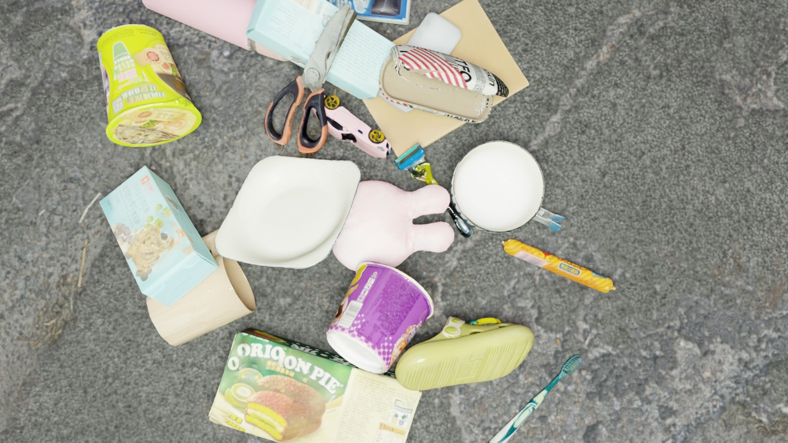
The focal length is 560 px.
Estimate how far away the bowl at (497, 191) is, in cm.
73.1
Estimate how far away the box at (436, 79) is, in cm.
72.0
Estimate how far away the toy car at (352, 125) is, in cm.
73.3
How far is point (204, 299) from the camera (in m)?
0.667
